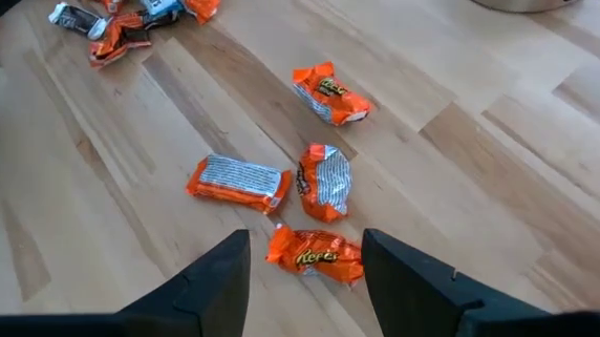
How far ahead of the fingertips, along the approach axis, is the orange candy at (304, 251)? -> 11.2 centimeters
